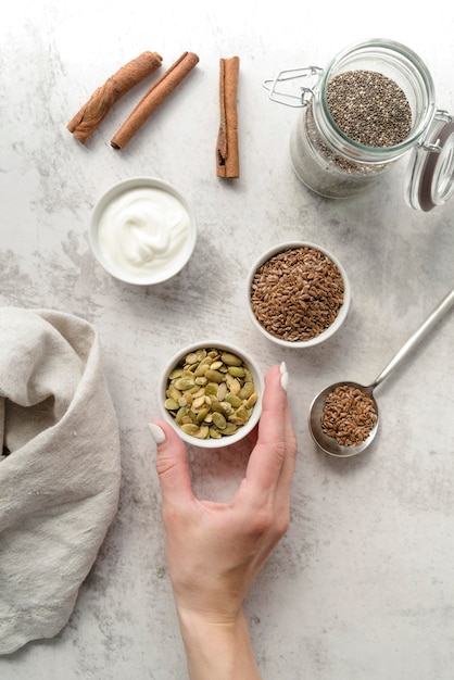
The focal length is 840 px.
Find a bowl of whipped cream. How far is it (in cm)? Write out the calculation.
Pixel: (142, 230)
Opposite edges: (138, 177), (147, 285)
Size in the image = √((147 − 138)² + (285 − 177)²) = 108 px
Physical size ≈ 7.1 cm
Distance = focal length × physical size / size in the image = 840 × 7.1 / 108 = 55.2 cm
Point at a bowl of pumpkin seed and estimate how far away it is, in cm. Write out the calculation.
Pixel: (212, 393)
Opposite edges: (203, 341), (221, 446)
Size in the image = √((221 − 203)² + (446 − 341)²) = 107 px
Physical size ≈ 7.0 cm
Distance = focal length × physical size / size in the image = 840 × 7.0 / 107 = 55.0 cm
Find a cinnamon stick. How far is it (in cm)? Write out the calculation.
Pixel: (228, 120)
Opposite edges: (227, 176), (230, 57)
Size in the image = √((230 − 227)² + (176 − 57)²) = 119 px
Physical size ≈ 8.2 cm
Distance = focal length × physical size / size in the image = 840 × 8.2 / 119 = 57.9 cm
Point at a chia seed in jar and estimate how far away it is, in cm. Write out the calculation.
Pixel: (360, 117)
Opposite edges: (306, 185), (411, 51)
Size in the image = √((411 − 306)² + (185 − 51)²) = 170 px
Physical size ≈ 10.8 cm
Distance = focal length × physical size / size in the image = 840 × 10.8 / 170 = 53.4 cm
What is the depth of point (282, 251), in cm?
56.4
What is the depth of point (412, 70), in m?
0.529
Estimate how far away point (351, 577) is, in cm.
58.3
